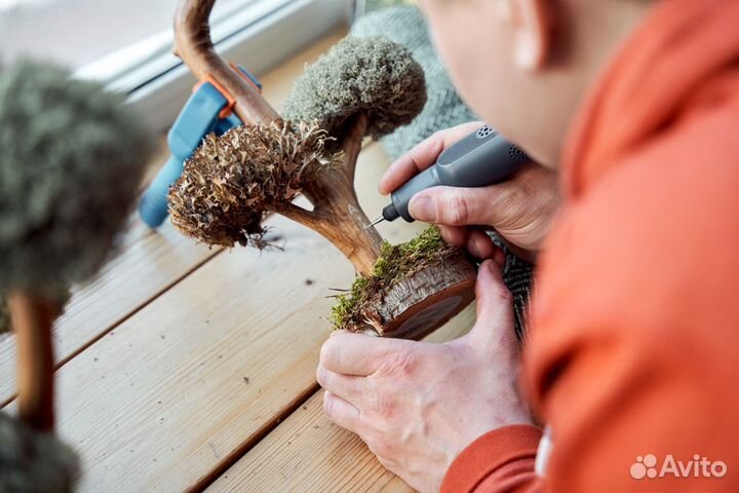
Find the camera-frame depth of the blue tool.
Roughly 75.5 centimetres

